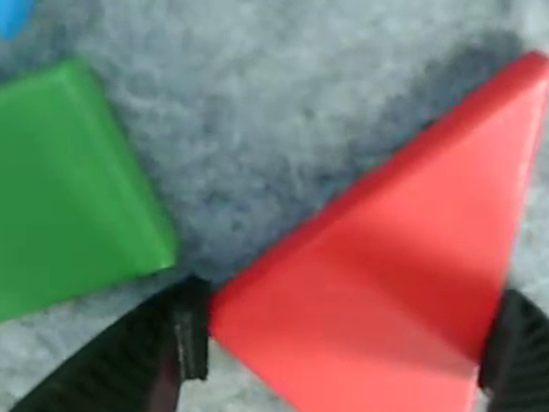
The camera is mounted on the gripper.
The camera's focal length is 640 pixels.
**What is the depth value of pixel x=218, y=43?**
9.6 cm.

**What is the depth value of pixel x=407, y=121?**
10.1 cm.

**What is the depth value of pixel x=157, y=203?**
10.4 cm.

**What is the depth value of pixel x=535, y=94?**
9.0 cm.

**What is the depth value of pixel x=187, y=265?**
11.4 cm.

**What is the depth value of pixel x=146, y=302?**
10.8 cm.

